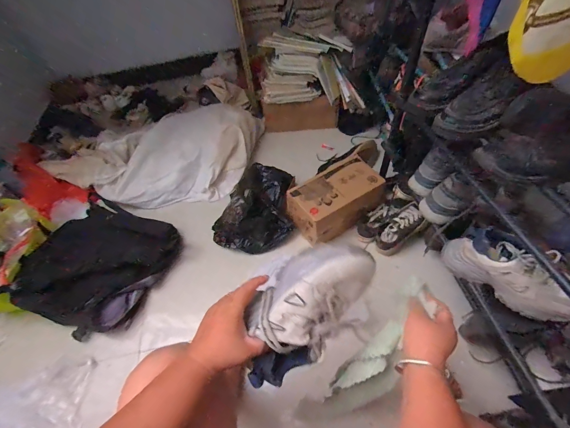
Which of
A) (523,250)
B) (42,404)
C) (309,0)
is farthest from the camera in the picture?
(309,0)

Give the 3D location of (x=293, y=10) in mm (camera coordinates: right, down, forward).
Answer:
(37, -918, 1290)

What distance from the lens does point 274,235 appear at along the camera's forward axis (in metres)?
1.065

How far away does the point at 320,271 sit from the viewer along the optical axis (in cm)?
40.7

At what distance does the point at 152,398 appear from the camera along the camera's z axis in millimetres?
344

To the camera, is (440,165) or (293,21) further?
(293,21)

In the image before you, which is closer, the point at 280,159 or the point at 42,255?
the point at 42,255

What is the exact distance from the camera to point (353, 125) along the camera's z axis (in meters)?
1.377

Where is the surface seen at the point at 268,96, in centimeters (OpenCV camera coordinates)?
(-7.5, -52.5, 128.0)

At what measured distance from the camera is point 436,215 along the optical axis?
0.727m

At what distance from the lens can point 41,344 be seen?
0.888 m

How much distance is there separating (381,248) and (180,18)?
111.4cm

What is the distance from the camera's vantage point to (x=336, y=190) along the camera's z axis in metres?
0.970

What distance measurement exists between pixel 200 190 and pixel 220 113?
444 mm

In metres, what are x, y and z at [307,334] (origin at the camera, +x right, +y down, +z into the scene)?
(0.030, 0.163, 0.386)

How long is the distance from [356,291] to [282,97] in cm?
109.6

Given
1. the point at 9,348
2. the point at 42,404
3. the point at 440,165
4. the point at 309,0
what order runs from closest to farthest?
1. the point at 440,165
2. the point at 42,404
3. the point at 9,348
4. the point at 309,0

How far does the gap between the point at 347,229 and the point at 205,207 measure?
22.61 inches

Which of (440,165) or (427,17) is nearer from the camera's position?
(440,165)

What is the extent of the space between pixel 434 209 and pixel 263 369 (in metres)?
0.578

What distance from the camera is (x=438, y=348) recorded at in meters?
0.396

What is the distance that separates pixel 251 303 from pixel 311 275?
100 mm

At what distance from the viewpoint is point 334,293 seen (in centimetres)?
40.1
